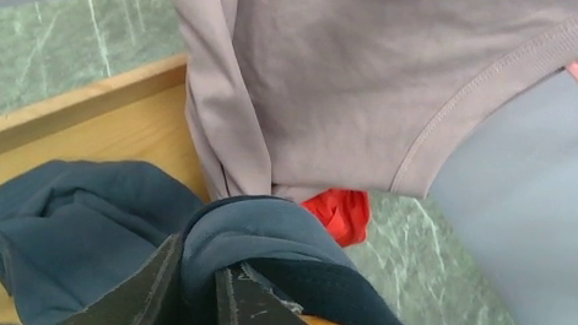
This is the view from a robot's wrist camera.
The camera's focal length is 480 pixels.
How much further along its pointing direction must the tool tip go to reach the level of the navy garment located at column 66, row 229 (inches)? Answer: 6.0
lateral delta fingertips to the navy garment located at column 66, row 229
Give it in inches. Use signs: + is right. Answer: -5.0
